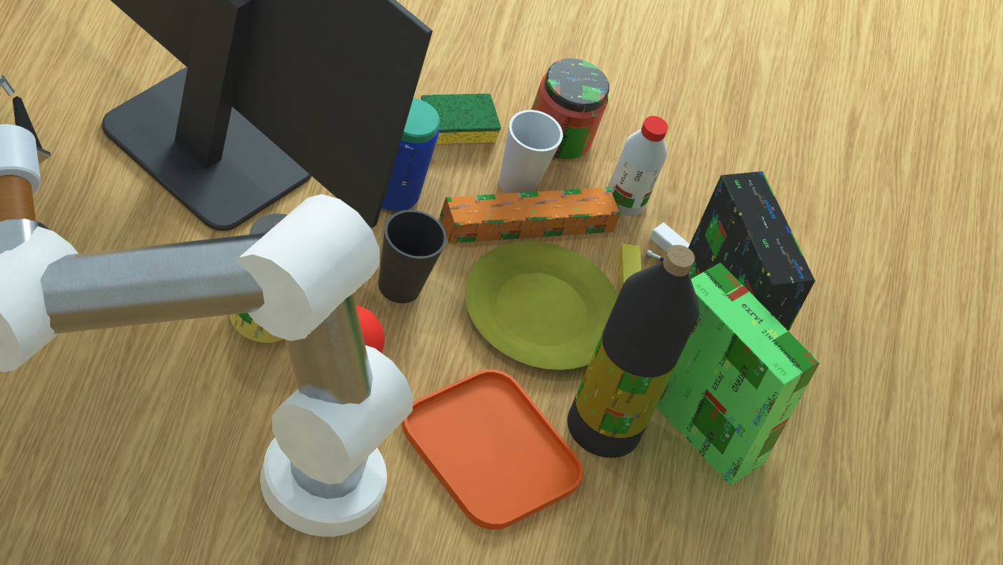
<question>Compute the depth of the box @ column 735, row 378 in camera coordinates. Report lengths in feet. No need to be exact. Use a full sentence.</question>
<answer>From where the picture was taken, the box @ column 735, row 378 is about 8 ft away.</answer>
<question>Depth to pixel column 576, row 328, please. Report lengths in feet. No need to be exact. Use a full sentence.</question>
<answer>The camera is separated from pixel column 576, row 328 by 9 ft.</answer>
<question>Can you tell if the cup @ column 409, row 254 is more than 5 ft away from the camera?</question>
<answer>yes</answer>
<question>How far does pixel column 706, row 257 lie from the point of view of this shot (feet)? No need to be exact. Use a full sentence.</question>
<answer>Pixel column 706, row 257 has a depth from the camera of 9 ft.</answer>
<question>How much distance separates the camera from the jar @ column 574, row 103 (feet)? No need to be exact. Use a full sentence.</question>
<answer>The estimated depth of the jar @ column 574, row 103 from the camera is 9 ft.</answer>
